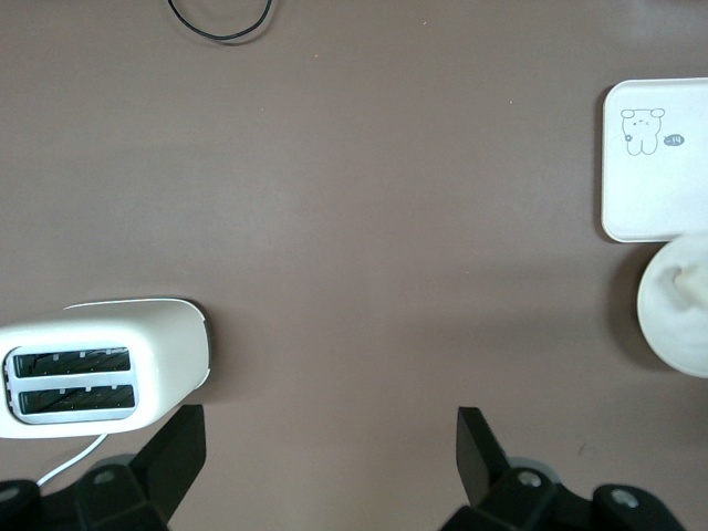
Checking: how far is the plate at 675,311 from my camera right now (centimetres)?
60.7

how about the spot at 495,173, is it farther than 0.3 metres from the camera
Yes.

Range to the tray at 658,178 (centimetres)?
59.2

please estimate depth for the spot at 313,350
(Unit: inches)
24.3

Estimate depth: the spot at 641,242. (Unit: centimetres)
60.5

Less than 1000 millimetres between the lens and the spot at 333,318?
Yes.

